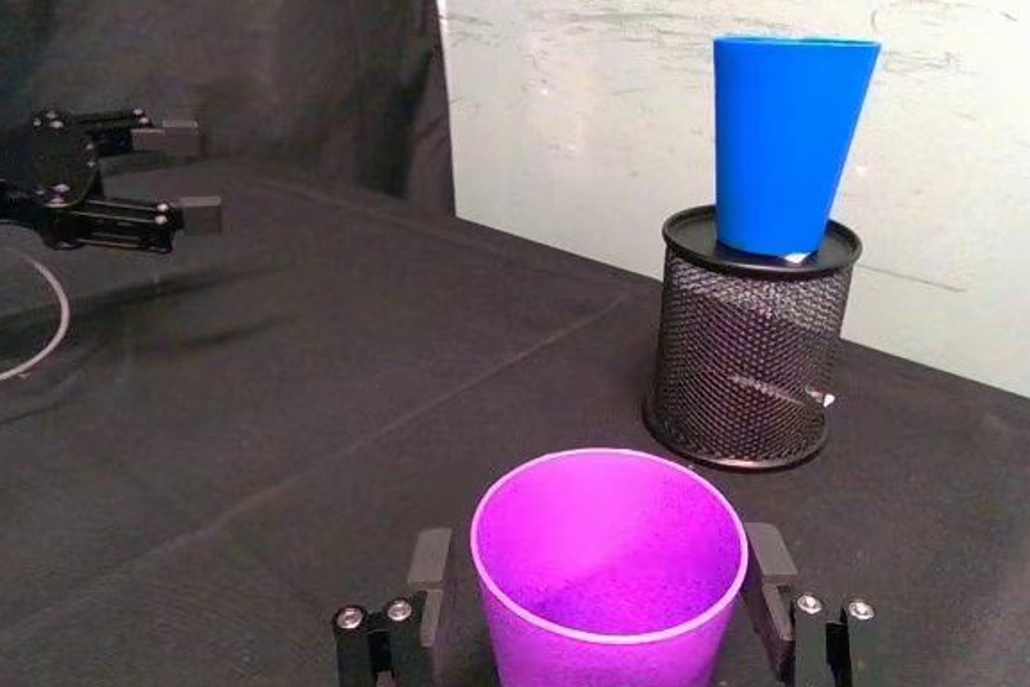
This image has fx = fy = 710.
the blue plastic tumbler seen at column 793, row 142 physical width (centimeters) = 5.1
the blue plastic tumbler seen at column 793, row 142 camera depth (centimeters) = 26.3
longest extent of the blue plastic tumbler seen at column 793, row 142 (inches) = 3.4
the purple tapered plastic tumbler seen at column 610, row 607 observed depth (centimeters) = 20.7
